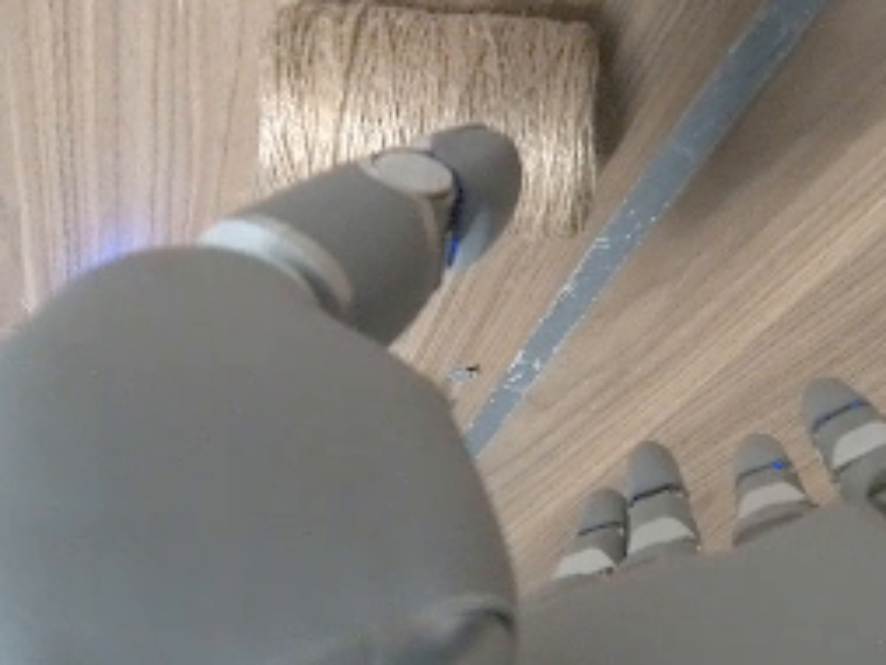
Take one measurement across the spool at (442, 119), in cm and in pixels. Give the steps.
Actual size ~ 10.5 cm
Edge pixels: (259, 105), (595, 131)
Size in the image = sqrt((595 - 259)**2 + (131 - 105)**2) = 337 px
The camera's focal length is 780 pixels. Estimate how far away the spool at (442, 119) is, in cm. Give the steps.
Depth = focal length * actual size / size in the image = 780 * 10.5 / 337 = 24.3 cm
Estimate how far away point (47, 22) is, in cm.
29.1
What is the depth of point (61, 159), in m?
0.34
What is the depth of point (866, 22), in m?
0.28
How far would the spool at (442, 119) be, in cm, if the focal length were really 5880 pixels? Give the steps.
Depth = focal length * actual size / size in the image = 5880 * 10.5 / 337 = 183.2 cm
